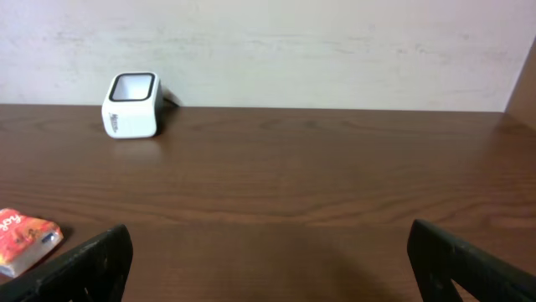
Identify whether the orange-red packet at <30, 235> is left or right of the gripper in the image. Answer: Left.
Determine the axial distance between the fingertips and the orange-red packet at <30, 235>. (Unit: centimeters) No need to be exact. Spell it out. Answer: Thirteen centimetres.
